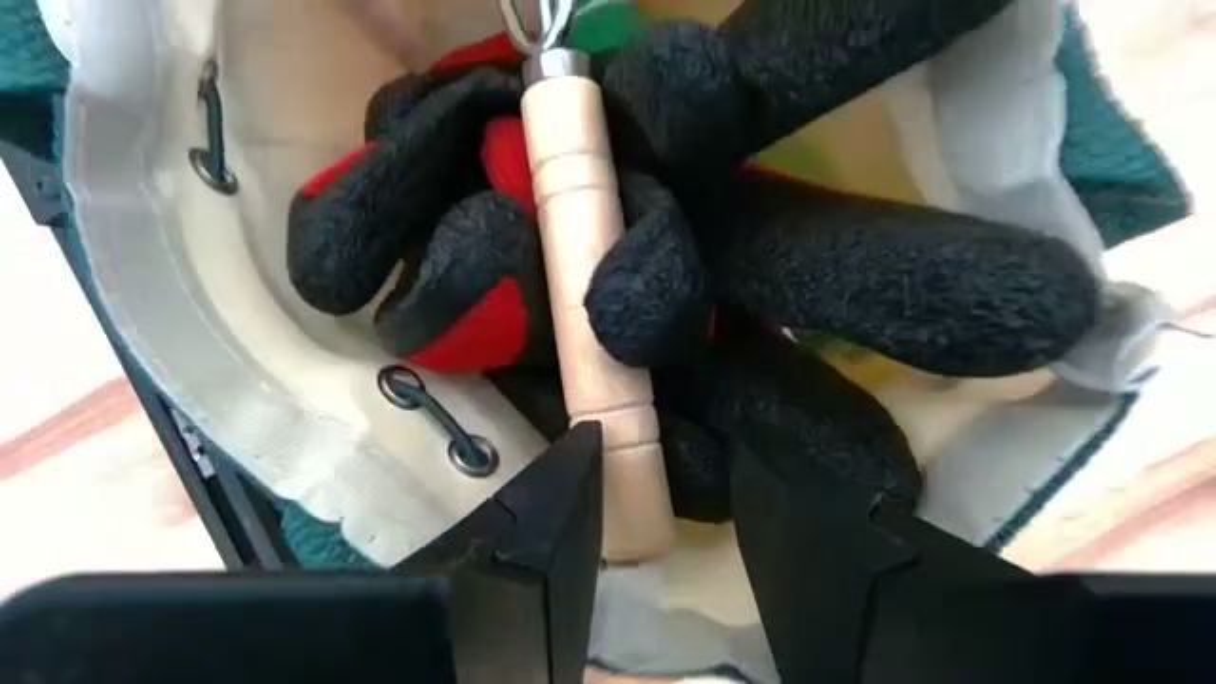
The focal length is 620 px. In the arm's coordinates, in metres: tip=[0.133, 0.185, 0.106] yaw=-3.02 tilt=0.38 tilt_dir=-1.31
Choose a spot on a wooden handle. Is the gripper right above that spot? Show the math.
Wooden handle: pixel (610, 398)
Where the gripper would land: (669, 455)
Error right in the picture ≈ -0.010 m
Error up in the picture ≈ 0.010 m
Picture right, in the arm's axes = (cos(yaw), sin(yaw)) = (cos(-3.02), sin(-3.02)) = (-0.993, -0.121)
Picture up, in the arm's axes = (-sin(yaw), cos(yaw)) = (0.121, -0.993)
Move = error right × picture right + error up × picture up = -0.010 × (-0.993, -0.121) + 0.010 × (0.121, -0.993) = (0.011, -0.009) m
Target = tip + move = (0.133, 0.185) + (0.011, -0.009) = (0.144, 0.176) m
Distance to move = √(0.011² + (-0.009)²) = 0.014 m
Lined up (within 0.02 m)? 0.014 < 0.02, so yes
